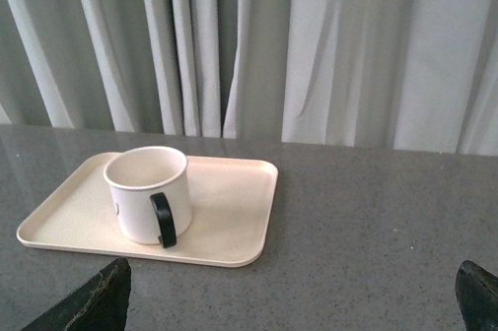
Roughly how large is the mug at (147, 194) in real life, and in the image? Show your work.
Actual size: about 12.1 cm
Edge pixels: (144, 146), (151, 244)
Apparent size = sqrt((151 - 144)^2 + (244 - 146)^2) = 98 px
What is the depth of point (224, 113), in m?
0.71
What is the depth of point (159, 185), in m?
0.42
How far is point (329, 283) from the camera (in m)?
0.41
